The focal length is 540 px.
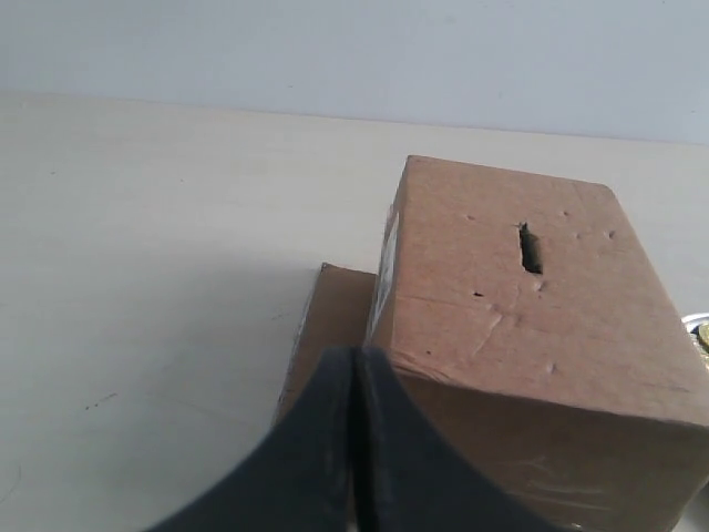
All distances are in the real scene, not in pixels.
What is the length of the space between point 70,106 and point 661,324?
609mm

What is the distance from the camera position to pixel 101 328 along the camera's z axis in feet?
1.16

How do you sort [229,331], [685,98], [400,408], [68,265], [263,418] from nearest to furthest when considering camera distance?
[400,408]
[263,418]
[229,331]
[68,265]
[685,98]

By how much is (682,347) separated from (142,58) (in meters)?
0.59

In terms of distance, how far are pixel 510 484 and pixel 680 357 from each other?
90 millimetres

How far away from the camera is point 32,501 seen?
262mm

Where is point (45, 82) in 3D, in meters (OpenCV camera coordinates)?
(-0.351, -0.182, 0.632)

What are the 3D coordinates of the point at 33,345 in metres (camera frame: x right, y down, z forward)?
(-0.196, 0.064, 0.338)

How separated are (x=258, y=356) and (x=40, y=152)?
338mm

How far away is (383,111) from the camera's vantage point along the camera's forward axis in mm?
662

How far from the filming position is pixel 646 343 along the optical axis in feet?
0.78

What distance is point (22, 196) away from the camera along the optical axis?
0.47 m

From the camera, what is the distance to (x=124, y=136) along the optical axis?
1.864 ft

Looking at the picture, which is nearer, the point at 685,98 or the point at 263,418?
the point at 263,418

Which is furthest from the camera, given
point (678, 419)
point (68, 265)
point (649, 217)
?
point (649, 217)

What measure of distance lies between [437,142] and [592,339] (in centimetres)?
42.5

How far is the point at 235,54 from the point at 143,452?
45.9 cm

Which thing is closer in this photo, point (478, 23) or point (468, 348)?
point (468, 348)

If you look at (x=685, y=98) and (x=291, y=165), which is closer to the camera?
(x=291, y=165)

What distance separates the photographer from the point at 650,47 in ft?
2.03

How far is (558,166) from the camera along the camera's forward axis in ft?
2.01

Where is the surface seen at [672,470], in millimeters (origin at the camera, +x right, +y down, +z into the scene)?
(127, 90, 217)

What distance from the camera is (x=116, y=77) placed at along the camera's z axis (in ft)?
2.06
